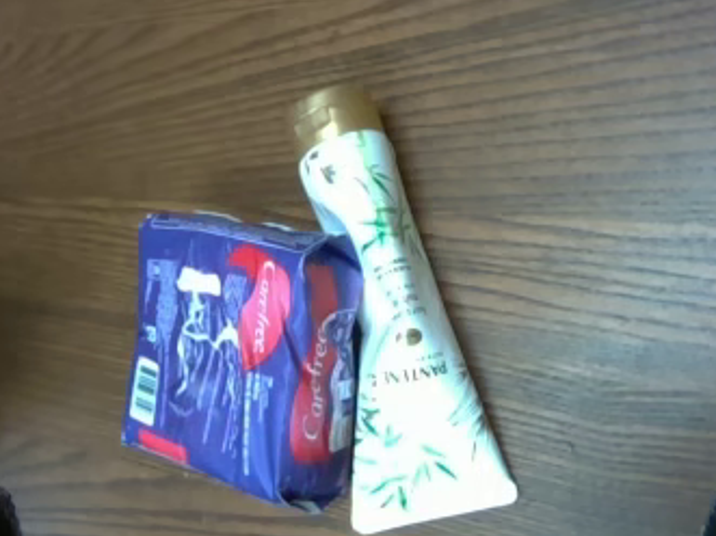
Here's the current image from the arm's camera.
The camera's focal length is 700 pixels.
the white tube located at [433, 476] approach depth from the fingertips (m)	0.179
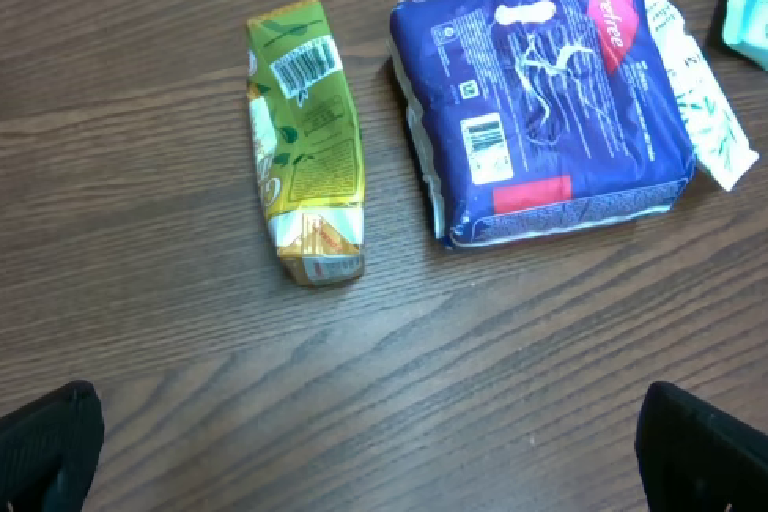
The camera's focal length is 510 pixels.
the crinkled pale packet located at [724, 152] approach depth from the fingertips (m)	0.187
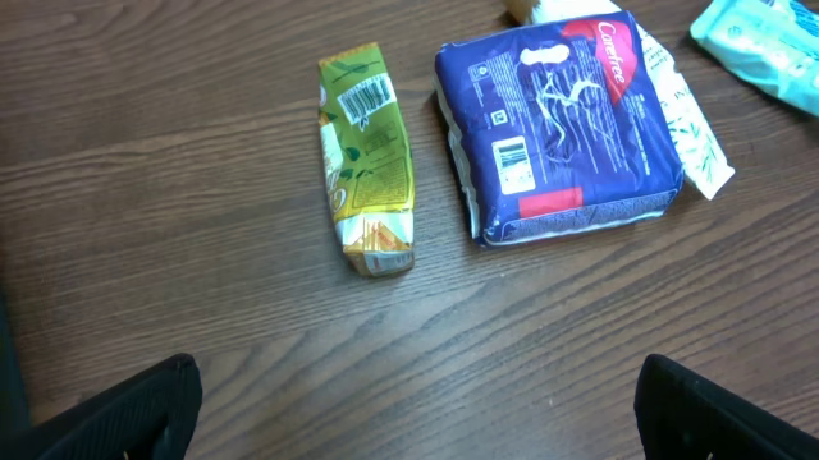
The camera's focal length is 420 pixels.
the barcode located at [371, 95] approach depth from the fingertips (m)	0.183
